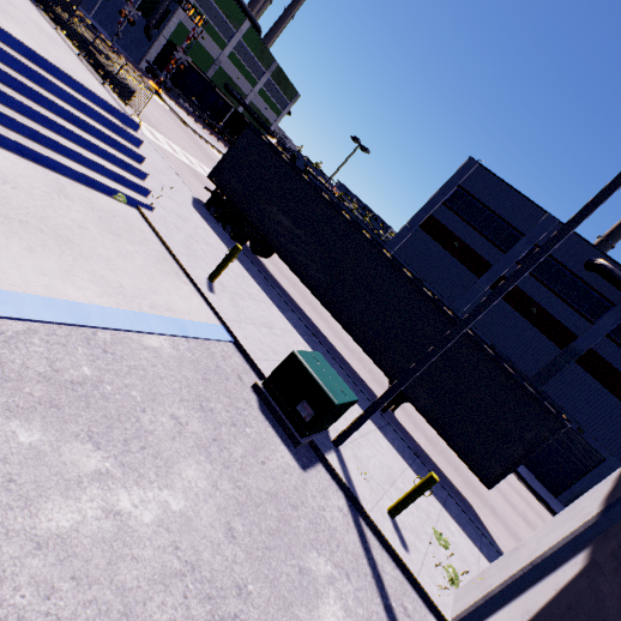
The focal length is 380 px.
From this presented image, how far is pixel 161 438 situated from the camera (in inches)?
194

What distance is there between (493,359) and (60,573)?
10580 mm

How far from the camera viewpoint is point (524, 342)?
28.9m

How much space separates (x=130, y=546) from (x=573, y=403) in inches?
1245

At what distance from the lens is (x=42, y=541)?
315 centimetres

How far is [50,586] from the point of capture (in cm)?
296

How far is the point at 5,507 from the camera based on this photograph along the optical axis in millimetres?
3157

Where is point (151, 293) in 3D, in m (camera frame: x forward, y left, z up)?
(7.55, 3.07, 0.33)

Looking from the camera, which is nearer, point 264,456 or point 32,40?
point 264,456

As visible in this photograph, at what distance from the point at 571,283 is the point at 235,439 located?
1210 inches

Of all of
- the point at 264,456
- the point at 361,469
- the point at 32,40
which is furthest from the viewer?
the point at 32,40

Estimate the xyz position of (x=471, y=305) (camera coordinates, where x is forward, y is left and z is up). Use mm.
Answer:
(30953, -13200, 399)

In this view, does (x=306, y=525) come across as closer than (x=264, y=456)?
Yes

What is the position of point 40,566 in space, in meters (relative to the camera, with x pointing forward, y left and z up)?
(3.01, 2.11, -2.00)

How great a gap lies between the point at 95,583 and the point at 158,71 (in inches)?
2286

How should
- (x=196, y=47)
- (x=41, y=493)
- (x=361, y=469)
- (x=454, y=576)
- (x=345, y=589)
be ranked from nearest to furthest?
(x=41, y=493) → (x=345, y=589) → (x=454, y=576) → (x=361, y=469) → (x=196, y=47)

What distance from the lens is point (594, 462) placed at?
26.4 metres

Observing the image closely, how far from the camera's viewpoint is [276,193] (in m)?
14.8

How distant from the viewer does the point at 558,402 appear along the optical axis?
27.5 meters

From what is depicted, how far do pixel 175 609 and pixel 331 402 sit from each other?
4.00 meters

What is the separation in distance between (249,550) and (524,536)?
14328 millimetres

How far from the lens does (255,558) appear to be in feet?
14.8

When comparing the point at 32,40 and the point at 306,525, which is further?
the point at 32,40
